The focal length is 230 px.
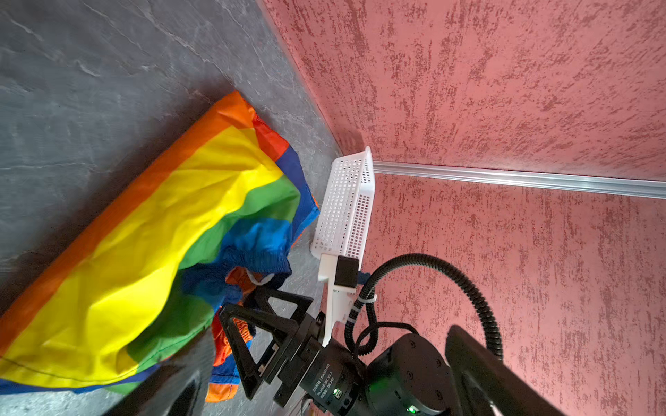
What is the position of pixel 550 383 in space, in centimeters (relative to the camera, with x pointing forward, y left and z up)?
(63.0, -59.4, -44.8)

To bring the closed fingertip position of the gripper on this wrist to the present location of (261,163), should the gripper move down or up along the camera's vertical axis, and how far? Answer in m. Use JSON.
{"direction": "up", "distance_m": 0.091}

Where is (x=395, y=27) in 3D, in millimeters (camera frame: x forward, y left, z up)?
(352, -98, 252)

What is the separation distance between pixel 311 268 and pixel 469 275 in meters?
0.500

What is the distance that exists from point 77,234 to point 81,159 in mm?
53

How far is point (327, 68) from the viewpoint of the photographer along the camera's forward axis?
1.523 ft

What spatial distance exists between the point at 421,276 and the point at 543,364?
367 mm

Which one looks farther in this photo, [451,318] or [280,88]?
[451,318]

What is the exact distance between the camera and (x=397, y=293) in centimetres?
78.5

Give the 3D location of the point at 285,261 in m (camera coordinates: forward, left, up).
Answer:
(0.295, 0.057, -0.065)

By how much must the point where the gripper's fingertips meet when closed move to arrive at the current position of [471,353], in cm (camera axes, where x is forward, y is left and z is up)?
(-1.5, -4.8, 0.5)

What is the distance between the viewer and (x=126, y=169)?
201 millimetres

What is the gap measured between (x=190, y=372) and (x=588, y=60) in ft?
1.810

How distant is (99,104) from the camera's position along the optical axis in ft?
0.588

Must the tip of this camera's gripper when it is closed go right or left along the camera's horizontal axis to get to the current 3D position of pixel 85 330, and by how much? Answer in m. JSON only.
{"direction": "left", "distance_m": 0.147}

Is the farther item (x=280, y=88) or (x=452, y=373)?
(x=280, y=88)

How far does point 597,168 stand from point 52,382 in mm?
1010

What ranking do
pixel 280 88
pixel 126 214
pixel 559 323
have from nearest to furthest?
pixel 126 214, pixel 280 88, pixel 559 323

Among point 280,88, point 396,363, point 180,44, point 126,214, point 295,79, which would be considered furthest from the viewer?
point 295,79

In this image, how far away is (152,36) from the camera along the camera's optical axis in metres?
0.208

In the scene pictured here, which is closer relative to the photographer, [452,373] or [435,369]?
[452,373]

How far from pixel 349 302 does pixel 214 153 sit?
0.200 metres

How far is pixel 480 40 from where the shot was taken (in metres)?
0.341

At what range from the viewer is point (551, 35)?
0.315 metres

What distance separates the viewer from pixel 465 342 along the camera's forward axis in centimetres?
8.3

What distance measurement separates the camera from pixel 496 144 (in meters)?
0.598

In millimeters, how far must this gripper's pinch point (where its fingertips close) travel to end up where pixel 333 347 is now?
188
